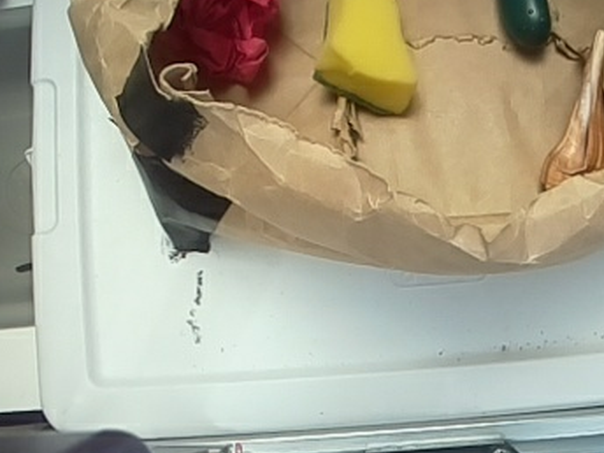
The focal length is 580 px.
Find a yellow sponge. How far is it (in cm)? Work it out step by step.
Pixel: (364, 65)
Edges: (326, 30), (407, 47)
Span in pixels = √((407 - 326)² + (47 - 30)²) = 83 px
True span ≈ 3.9 cm
Distance = focal length · true span / span in pixels = 580 · 3.9 / 83 = 27.3 cm
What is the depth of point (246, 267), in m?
0.293
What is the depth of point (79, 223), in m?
0.297
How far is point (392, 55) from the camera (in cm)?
26.6
